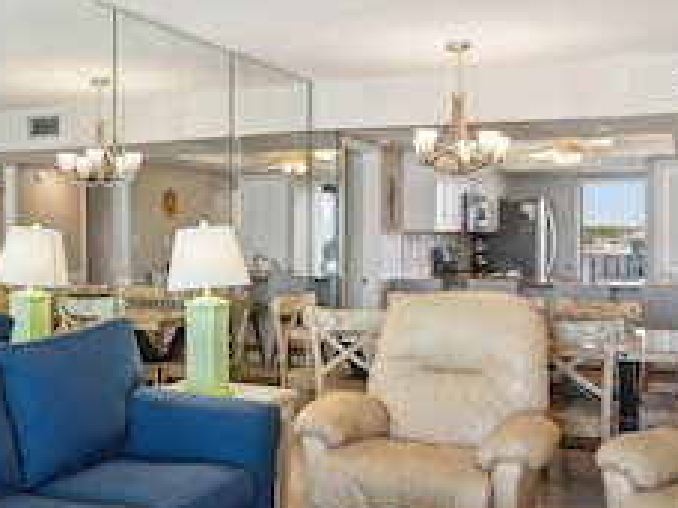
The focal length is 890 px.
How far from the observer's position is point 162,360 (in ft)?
14.5

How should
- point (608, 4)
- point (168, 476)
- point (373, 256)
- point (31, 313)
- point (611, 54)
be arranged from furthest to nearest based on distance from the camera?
point (373, 256)
point (611, 54)
point (608, 4)
point (31, 313)
point (168, 476)

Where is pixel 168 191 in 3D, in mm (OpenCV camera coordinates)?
(-931, -335, 4702)

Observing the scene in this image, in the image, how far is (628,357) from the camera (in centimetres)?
410

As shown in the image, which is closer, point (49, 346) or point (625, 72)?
point (49, 346)

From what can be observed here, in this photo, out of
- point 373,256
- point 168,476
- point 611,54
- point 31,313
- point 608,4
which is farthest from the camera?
point 373,256

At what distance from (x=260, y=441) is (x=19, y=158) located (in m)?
1.57

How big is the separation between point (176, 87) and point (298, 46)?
2.40 ft

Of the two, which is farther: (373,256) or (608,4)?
(373,256)

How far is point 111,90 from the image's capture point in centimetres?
424

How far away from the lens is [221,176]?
533cm

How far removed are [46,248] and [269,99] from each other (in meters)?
2.56

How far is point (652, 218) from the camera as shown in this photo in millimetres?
8779

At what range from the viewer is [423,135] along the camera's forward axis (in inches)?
215

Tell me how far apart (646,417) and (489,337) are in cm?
125

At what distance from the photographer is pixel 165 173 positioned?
15.4 feet

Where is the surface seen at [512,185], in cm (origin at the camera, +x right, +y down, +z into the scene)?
(213, -86, 1155)

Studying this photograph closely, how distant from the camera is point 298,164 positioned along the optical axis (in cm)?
622

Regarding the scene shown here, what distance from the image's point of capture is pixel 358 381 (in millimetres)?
7052

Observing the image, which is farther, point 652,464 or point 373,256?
point 373,256

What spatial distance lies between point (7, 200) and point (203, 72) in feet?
6.17

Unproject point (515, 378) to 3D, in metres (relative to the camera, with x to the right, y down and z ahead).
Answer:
(0.66, 0.48, 3.55)

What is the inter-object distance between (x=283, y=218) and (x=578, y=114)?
1.99 meters
